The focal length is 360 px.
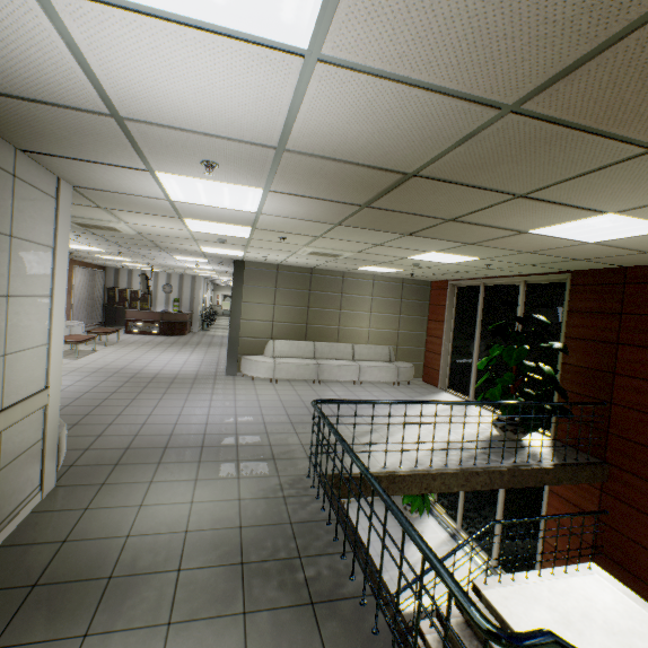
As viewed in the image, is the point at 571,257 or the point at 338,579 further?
the point at 571,257

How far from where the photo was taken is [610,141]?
197cm

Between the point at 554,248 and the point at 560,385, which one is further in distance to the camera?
the point at 560,385

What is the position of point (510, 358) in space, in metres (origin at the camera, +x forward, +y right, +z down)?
(6.30, 3.28, 0.60)

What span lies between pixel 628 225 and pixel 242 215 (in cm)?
420

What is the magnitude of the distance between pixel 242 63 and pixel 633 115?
1871 mm

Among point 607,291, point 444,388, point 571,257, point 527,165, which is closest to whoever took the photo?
point 527,165

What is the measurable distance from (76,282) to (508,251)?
1748 cm

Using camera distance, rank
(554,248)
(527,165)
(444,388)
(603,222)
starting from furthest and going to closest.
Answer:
1. (444,388)
2. (554,248)
3. (603,222)
4. (527,165)

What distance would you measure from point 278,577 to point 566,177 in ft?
12.4

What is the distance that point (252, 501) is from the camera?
13.4ft

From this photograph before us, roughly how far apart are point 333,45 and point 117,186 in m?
3.21

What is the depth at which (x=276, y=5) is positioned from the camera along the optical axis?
4.10 feet

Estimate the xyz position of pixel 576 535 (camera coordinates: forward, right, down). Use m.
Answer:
(6.49, 4.53, 3.79)

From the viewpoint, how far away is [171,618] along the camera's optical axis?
256 centimetres

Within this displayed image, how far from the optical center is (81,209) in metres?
5.07

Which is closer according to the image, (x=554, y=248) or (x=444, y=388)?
(x=554, y=248)

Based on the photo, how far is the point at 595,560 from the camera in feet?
20.1

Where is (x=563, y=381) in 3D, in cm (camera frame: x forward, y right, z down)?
(689, 461, 109)

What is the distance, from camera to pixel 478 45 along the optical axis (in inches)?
53.2

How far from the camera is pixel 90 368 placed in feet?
32.2

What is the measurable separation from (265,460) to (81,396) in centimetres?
460

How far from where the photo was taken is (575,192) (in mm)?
2777
